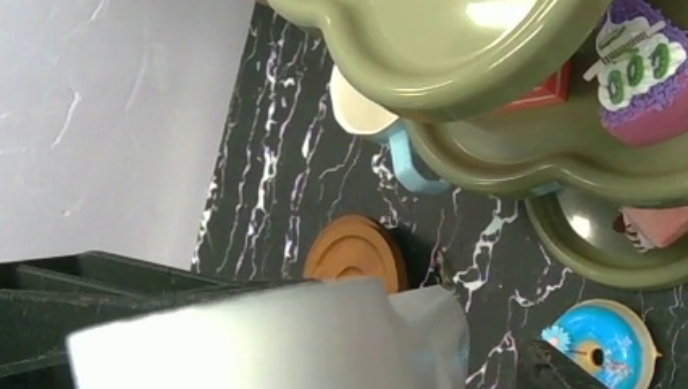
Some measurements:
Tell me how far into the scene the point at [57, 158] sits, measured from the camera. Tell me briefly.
It's about 29.1 in away.
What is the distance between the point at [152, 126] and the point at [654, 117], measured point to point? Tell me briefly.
About 24.5 in, straight-line.
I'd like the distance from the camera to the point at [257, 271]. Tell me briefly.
It's roughly 27.7 in from the lens.
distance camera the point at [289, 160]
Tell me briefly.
It's 27.5 in away.
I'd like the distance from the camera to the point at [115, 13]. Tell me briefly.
29.8 in.
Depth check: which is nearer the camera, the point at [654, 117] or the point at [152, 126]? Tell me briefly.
I'd say the point at [654, 117].
